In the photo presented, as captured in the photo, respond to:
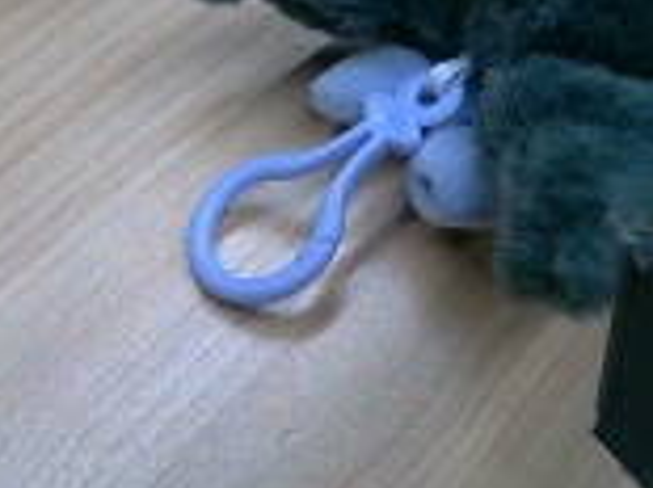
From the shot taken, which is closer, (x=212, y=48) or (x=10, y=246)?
(x=10, y=246)

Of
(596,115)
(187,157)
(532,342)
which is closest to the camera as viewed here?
(596,115)

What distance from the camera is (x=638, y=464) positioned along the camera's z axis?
0.095 meters

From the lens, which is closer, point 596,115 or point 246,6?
point 596,115

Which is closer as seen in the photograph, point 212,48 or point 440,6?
point 440,6

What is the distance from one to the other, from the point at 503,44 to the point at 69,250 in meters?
0.079

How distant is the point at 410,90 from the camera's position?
6.05 inches

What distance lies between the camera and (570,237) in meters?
0.115

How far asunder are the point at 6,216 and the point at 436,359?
0.079 meters

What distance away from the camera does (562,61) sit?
136 millimetres

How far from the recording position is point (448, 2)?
14.9cm

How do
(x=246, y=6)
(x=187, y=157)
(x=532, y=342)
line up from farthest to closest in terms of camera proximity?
(x=246, y=6) > (x=187, y=157) > (x=532, y=342)

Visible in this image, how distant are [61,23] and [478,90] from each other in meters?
0.092

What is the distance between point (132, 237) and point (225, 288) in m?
0.022

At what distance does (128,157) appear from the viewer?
0.554 feet

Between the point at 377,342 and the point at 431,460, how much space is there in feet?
0.067

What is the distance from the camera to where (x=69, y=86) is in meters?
0.179

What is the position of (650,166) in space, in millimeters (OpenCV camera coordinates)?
(40, -10, 123)

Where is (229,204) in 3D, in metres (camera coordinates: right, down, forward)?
(-0.017, -0.007, 0.159)

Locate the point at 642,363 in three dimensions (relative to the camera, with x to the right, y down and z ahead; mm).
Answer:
(29, 11, 93)

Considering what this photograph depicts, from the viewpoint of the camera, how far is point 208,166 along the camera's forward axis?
168 millimetres

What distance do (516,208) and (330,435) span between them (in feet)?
0.145

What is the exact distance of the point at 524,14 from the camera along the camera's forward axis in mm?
139
